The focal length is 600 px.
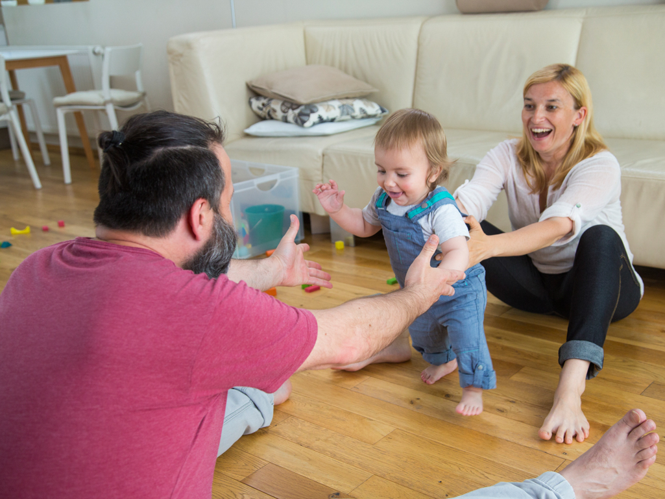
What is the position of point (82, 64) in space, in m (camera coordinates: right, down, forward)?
(-2.00, -1.48, 4.84)

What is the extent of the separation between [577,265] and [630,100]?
42.7 inches

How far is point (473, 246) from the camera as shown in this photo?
1422mm

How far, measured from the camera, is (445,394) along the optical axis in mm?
1559

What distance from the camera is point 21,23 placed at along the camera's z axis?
17.1 feet

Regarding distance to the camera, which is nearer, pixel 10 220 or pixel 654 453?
pixel 654 453

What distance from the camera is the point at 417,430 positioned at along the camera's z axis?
1406 mm

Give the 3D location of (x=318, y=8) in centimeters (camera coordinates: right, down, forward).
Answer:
(-8, -140, 351)

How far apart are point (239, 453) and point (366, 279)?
1.07 m

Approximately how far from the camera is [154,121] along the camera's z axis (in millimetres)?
911

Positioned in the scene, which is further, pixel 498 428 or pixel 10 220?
pixel 10 220

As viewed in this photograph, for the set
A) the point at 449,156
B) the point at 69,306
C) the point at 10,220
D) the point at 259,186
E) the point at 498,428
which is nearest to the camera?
the point at 69,306

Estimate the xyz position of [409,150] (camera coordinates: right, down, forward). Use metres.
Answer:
(0.18, -0.23, 1.38)

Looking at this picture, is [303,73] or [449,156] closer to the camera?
[449,156]

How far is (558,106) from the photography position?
163cm

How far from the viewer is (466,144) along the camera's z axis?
2373mm

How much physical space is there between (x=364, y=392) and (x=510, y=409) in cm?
37

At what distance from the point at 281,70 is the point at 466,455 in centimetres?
233

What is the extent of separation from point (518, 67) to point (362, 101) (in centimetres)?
75

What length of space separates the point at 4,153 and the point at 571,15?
4894 mm

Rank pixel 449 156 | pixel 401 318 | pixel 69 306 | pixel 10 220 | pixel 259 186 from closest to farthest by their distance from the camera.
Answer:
pixel 69 306, pixel 401 318, pixel 449 156, pixel 259 186, pixel 10 220

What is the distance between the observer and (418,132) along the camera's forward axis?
1377mm

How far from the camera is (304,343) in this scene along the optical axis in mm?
874
